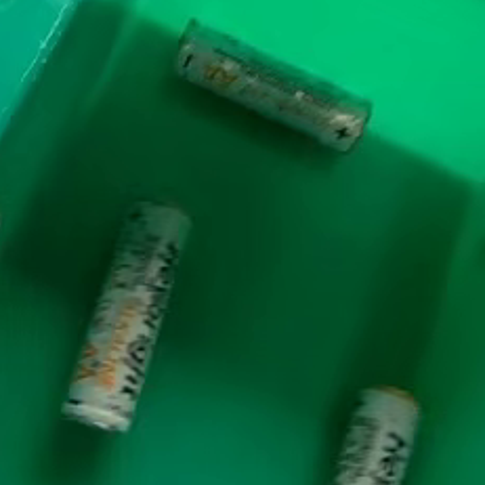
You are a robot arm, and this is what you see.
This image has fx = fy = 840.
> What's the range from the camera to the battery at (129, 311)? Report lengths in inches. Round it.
7
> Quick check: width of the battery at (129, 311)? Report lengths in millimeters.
15
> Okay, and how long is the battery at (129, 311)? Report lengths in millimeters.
52
